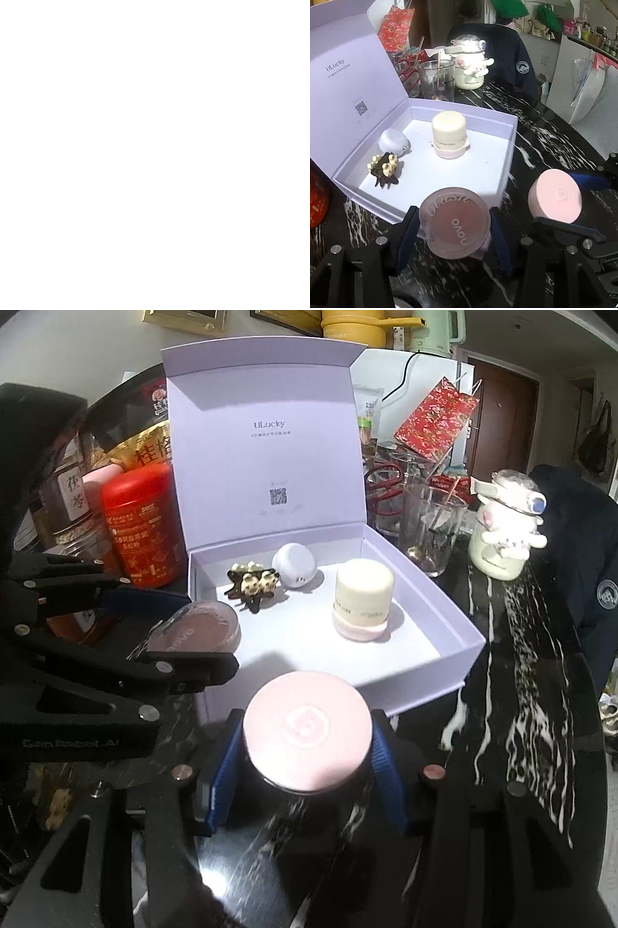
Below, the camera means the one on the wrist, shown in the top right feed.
1. How wide must the gripper open to fit around the cream jar at (450,135)?
A: 2.5 cm
B: 8.1 cm
C: 5.4 cm
D: 3.7 cm
C: 5.4 cm
2. Give me a length estimate for the cream jar at (450,135).
A: 7.9 cm
B: 3.8 cm
C: 5.5 cm
D: 2.7 cm
A: 7.9 cm
3. How far from the camera would you say the white case at (393,142) is?
A: 24.8 cm
B: 53.6 cm
A: 24.8 cm
